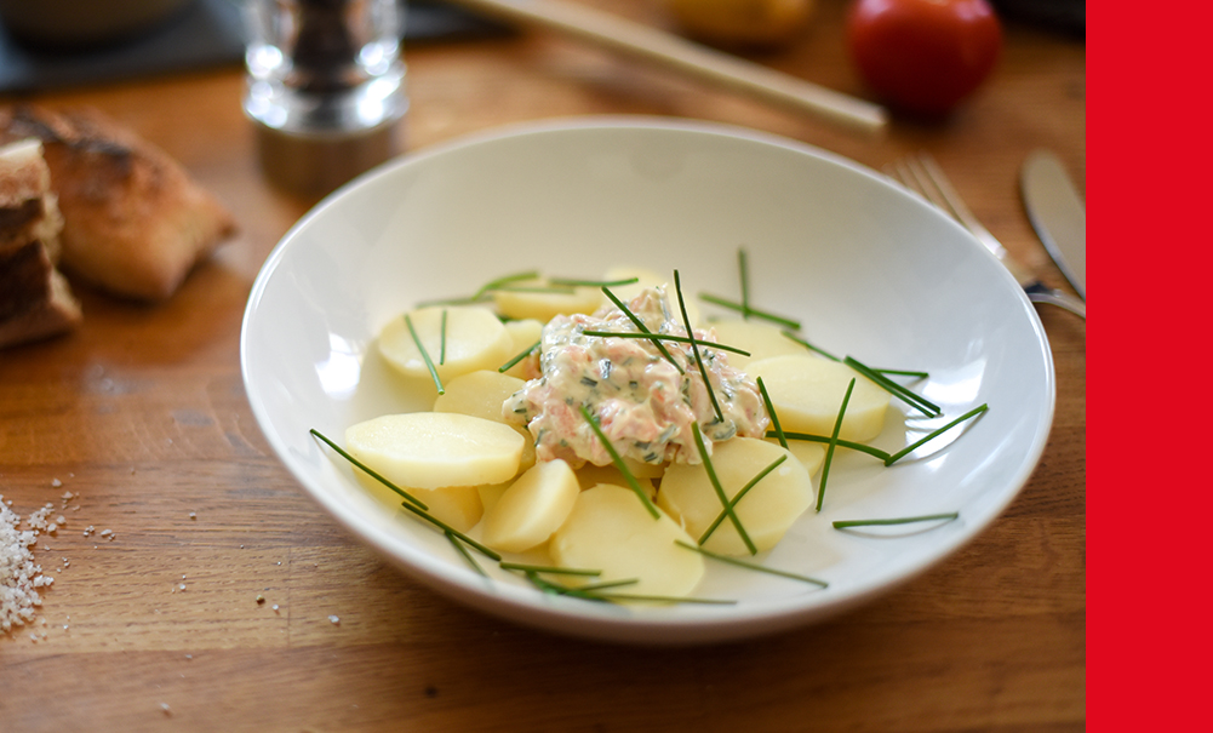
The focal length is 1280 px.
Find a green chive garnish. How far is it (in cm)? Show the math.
Location: (668, 338)
Endpoints: (581, 331), (749, 351)
Apparent size = sqrt((749 - 581)^2 + (351 - 331)^2) = 169 px
Real size: about 4.5 cm
Depth = focal length * real size / apparent size = 1280 * 4.5 / 169 = 34.1 cm
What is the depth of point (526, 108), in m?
0.57
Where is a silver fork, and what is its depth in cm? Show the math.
Location: (955, 206)
Endpoints: (899, 160), (1086, 315)
Apparent size = sqrt((1086 - 899)^2 + (315 - 160)^2) = 243 px
Real size: about 9.4 cm
Depth = focal length * real size / apparent size = 1280 * 9.4 / 243 = 49.5 cm
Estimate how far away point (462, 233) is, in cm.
43.6
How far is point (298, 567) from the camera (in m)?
0.35
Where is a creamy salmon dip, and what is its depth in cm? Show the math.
Location: (631, 390)
Endpoints: (509, 398), (760, 395)
Apparent size = sqrt((760 - 509)^2 + (398 - 395)^2) = 251 px
Real size: about 6.6 cm
Depth = focal length * real size / apparent size = 1280 * 6.6 / 251 = 33.7 cm
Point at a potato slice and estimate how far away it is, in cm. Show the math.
Location: (436, 450)
Endpoints: (345, 444), (520, 454)
Apparent size = sqrt((520 - 345)^2 + (454 - 444)^2) = 175 px
Real size: about 4.6 cm
Depth = focal length * real size / apparent size = 1280 * 4.6 / 175 = 33.6 cm
